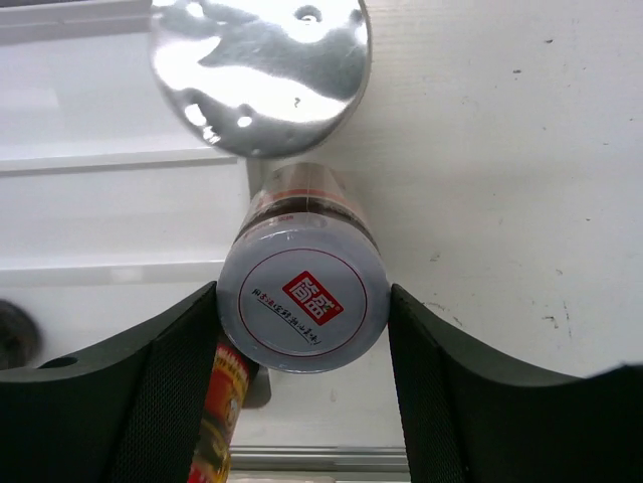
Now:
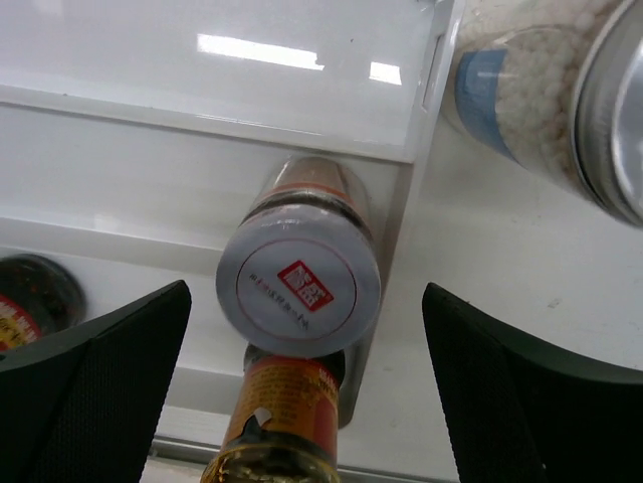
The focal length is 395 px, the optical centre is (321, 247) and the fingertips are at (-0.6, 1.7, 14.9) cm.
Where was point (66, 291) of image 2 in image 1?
[16, 323]
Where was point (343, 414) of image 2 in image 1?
[255, 395]
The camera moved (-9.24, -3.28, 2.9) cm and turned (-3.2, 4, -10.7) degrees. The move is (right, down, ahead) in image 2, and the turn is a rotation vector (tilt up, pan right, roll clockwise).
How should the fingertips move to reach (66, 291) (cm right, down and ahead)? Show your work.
In image 1: (16, 323)
Lens distortion: small
With the camera's turn undone = (16, 323) rotated by (3.2, -4, 10.7) degrees = (-36, 241)
Shift in x = -36 - 66 = -102 px
Pixels from centre = -36 - 321 = -357 px
Depth = (focal length × move right - pixels from centre × move ahead) / shift = (395 × (-9.24) - (-357) × 2.9) / (-102) = (-3649.8 - (-1035.3)) / (-102) = -2614.5 / (-102) = 25.6 cm
Right of the camera ≈ -16.8 cm
Down from the camera ≈ 2.9 cm
Offset = (right, down, depth) - fingertips = (-16.8, 2.9, 25.6) - (-0.6, 1.7, 14.9) = (-16.2, 1.2, 10.7) cm
If I closed now, would that point be between the fingertips? no
